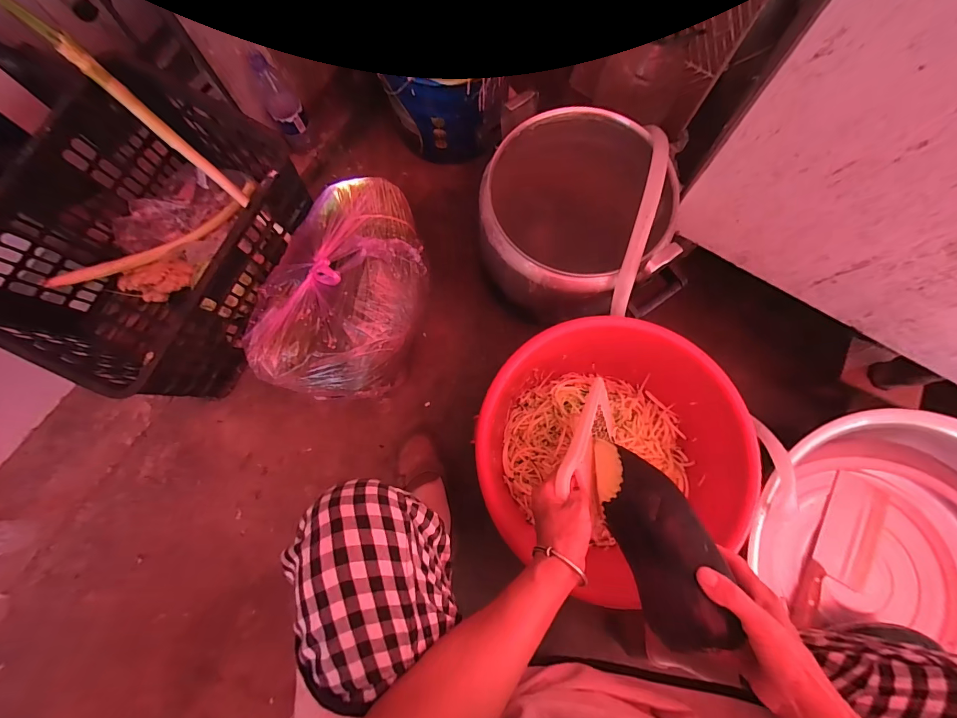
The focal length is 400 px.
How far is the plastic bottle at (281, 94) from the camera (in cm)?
79.3
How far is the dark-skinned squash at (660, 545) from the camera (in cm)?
43.8
